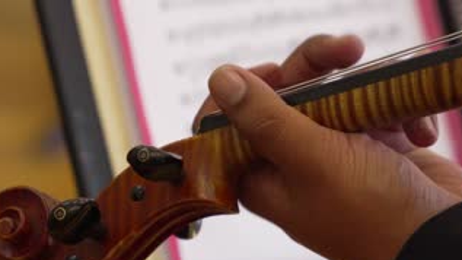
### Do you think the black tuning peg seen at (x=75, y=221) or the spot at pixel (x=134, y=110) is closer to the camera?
the black tuning peg seen at (x=75, y=221)

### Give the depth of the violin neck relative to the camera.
62.7 cm

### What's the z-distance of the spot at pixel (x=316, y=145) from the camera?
62.6 cm

